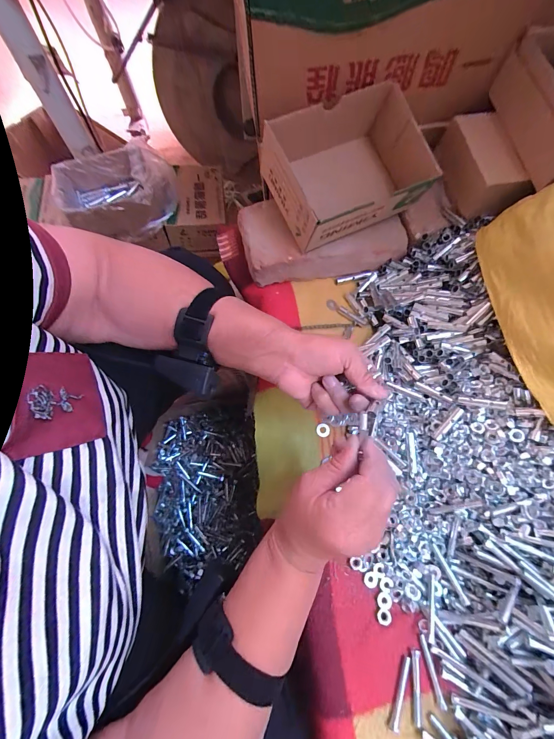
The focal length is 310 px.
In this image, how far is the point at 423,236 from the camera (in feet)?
1.443

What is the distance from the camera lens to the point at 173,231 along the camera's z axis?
26.90 inches

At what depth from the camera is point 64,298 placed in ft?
0.932

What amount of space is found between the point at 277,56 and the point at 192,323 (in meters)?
0.379

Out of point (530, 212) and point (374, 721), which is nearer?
point (374, 721)

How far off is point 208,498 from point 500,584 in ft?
1.565

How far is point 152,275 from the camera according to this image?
1.010ft

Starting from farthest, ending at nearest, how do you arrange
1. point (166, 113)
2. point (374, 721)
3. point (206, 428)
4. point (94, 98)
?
point (94, 98) > point (166, 113) > point (206, 428) > point (374, 721)

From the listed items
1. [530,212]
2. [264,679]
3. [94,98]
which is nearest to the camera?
[264,679]

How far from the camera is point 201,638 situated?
0.863 feet

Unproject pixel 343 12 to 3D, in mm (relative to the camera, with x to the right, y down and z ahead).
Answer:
(73, -389, 334)

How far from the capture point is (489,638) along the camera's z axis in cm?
29.7

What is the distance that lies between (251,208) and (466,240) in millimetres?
301

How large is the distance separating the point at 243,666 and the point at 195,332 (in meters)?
0.282

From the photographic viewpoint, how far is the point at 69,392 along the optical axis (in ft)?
0.902

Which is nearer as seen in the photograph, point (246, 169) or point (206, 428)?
point (206, 428)

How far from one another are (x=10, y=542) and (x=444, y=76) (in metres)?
0.668

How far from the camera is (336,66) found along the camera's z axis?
0.391 m

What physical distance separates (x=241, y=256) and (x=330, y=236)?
0.153 metres

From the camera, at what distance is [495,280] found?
0.354m

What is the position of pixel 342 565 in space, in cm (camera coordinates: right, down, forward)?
(7.0, 21.1, 33.0)

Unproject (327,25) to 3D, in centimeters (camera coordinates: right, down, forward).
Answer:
(5.7, -38.9, 34.6)

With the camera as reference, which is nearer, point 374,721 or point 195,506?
point 374,721
